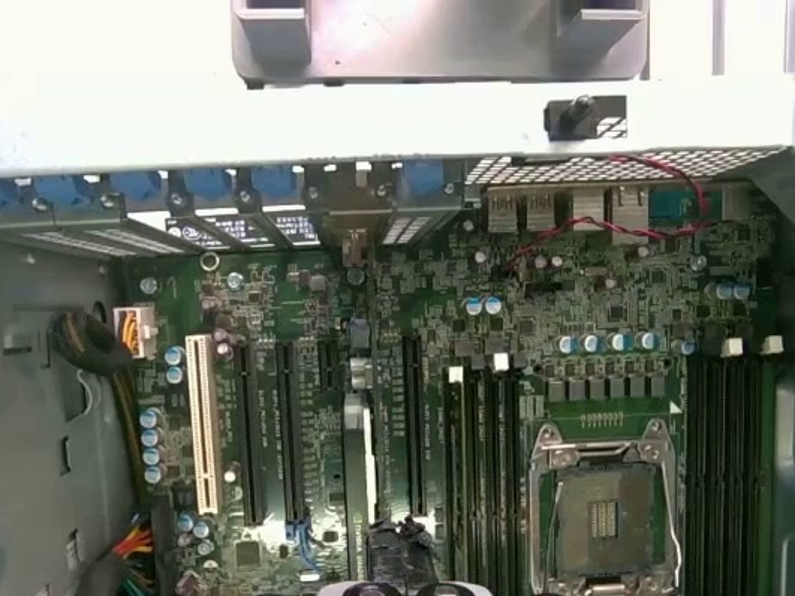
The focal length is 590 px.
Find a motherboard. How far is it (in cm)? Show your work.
Location: (553, 405)
Edge pixels: (139, 408), (770, 424)
Size in the image = sqrt((770 - 139)^2 + (424 - 408)^2) = 631 px
Real size: about 31.9 cm
Depth = focal length * real size / size in the image = 590 * 31.9 / 631 = 29.8 cm
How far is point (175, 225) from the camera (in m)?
0.20
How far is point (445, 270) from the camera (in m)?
0.29
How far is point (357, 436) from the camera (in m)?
0.22
